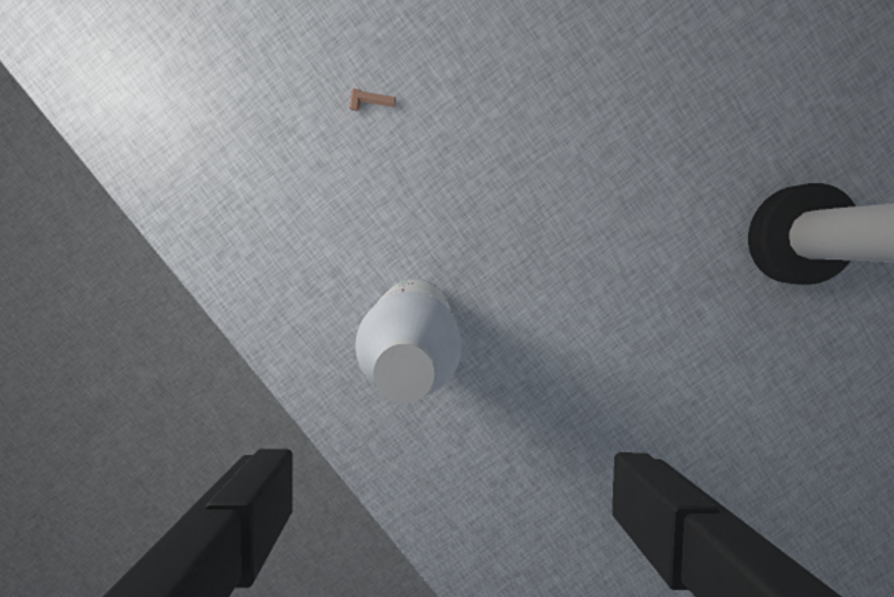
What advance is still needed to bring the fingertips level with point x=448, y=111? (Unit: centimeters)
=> About 30.3 cm
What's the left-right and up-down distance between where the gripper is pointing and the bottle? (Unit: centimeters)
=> Left: 1.6 cm, then up: 1.9 cm
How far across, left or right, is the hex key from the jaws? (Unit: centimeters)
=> Left: 5.4 cm
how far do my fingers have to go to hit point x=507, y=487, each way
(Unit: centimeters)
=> Right: 7.4 cm, then down: 14.8 cm, then forward: 32.2 cm
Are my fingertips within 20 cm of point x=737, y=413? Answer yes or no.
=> No
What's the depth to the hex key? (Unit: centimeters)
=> About 41.5 cm
